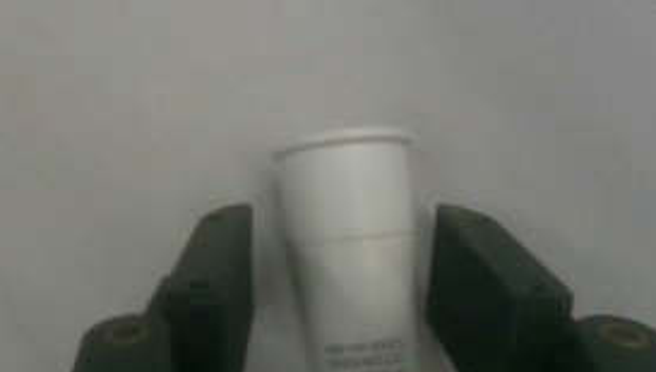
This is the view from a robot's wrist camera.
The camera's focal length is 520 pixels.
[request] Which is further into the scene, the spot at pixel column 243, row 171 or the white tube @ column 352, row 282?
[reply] the spot at pixel column 243, row 171
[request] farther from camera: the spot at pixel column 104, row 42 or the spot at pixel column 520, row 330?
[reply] Farther: the spot at pixel column 104, row 42
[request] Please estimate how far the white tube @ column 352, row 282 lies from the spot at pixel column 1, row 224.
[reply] That's roughly 0.083 meters.
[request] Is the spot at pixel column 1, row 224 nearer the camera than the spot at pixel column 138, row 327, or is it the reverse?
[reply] It's the spot at pixel column 138, row 327.
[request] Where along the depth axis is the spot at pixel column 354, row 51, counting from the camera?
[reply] Its depth is about 0.119 meters.
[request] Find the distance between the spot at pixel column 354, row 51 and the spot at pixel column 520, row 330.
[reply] 0.073 meters or so.
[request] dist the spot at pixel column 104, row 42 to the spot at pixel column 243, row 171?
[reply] Just about 0.045 meters.
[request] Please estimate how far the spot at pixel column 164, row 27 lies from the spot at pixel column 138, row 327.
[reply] Around 0.079 meters, point to point.
